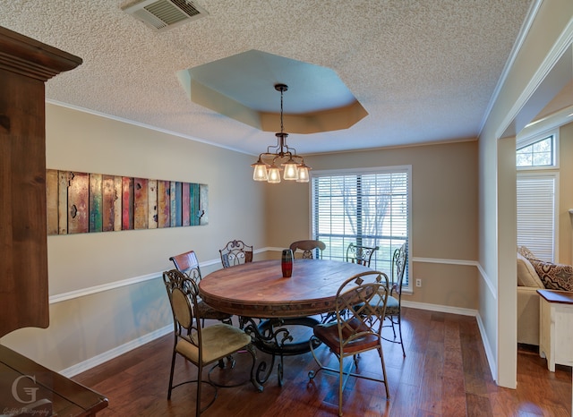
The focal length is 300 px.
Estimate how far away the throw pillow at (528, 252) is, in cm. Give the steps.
Endpoints: (520, 246), (536, 260)
Real size ≈ 28.6 cm
Size in the image = sqrt((536 - 520)^2 + (260 - 246)^2) = 21 px
Depth = focal length * real size / size in the image = 300 * 28.6 / 21 = 408.6 cm
